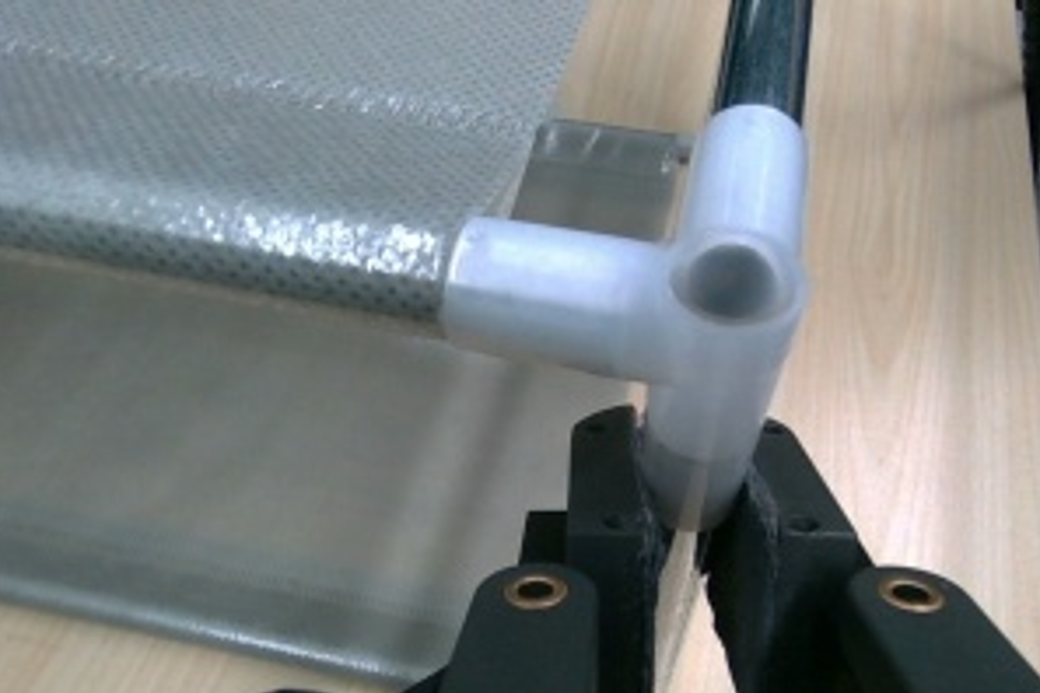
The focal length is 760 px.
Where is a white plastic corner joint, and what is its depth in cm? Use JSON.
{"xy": [667, 316], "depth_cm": 6.7}
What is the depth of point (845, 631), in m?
0.072
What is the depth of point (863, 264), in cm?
33.1
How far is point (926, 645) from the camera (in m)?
0.064
